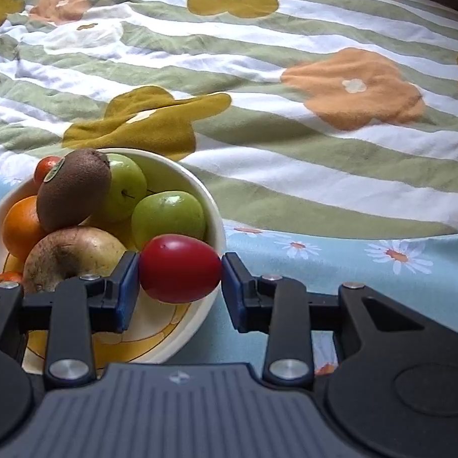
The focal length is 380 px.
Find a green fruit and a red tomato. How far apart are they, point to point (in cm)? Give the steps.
Green fruit: pixel (174, 211), depth ≈ 24.6 cm
Red tomato: pixel (180, 270), depth ≈ 12.8 cm
Offset across the image ≈ 0.9 cm
Depth offset = 24.6 - 12.8 = 11.8 cm
Distance = sqrt(offset across the image^2 + depth offset^2) = sqrt(0.9^2 + 11.8^2) = 11.8 cm
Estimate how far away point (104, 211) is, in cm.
26.7
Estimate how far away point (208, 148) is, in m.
0.593
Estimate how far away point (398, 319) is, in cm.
7.1
